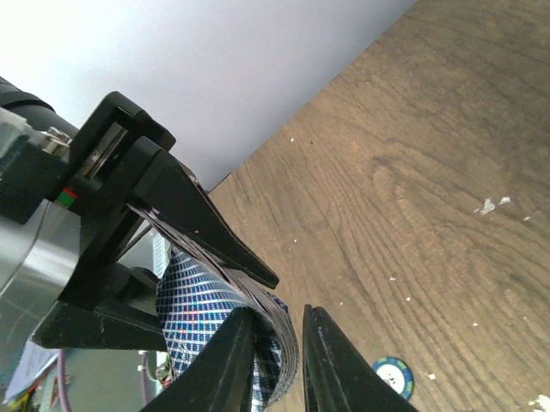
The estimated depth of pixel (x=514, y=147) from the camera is 0.325 m.
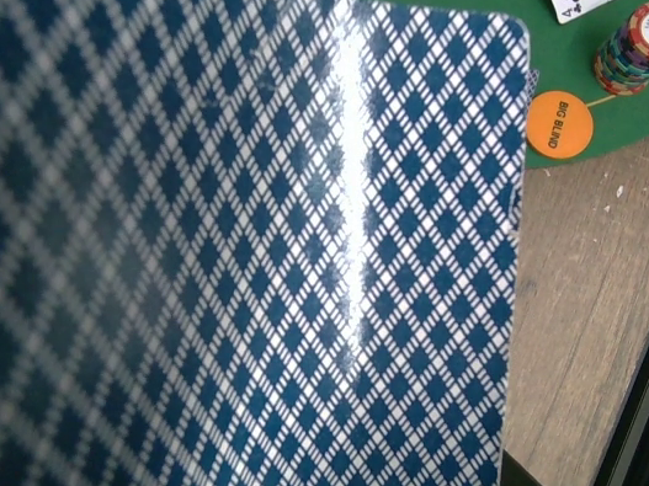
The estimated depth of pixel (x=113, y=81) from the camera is 0.048 m.
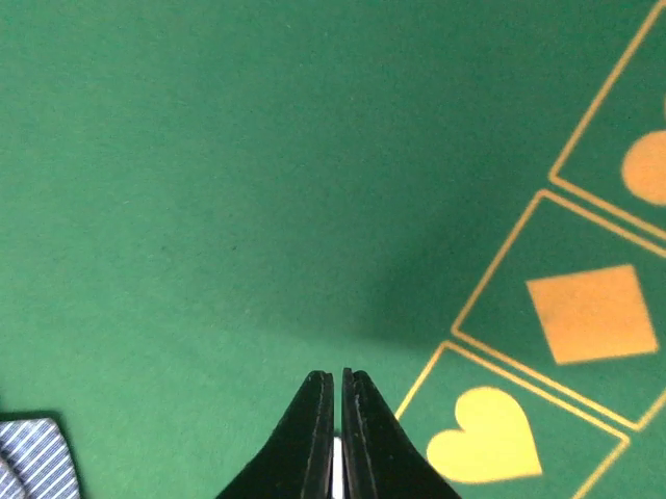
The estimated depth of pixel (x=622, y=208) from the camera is 0.095 m.
